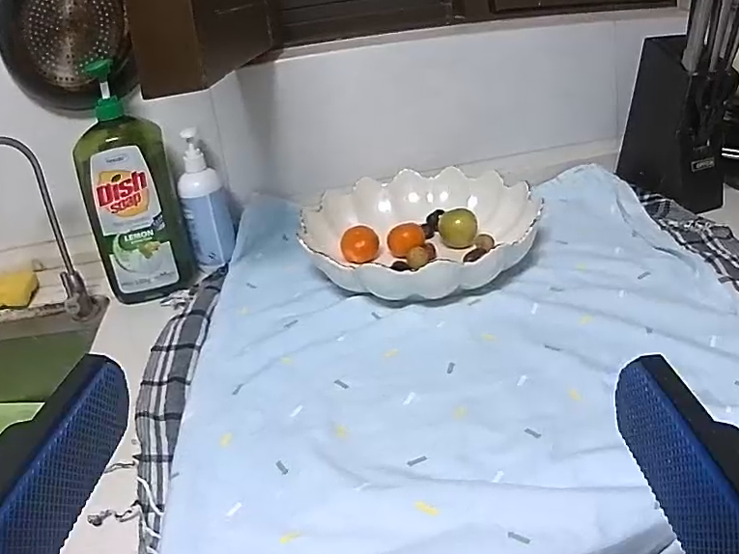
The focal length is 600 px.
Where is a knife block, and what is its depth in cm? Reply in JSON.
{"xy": [670, 150], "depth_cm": 71.8}
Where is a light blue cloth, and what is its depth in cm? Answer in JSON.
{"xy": [408, 498], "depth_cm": 36.6}
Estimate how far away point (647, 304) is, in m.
0.547
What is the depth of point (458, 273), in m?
0.574
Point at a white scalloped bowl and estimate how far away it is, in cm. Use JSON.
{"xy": [504, 210], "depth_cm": 72.7}
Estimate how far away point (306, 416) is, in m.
0.470
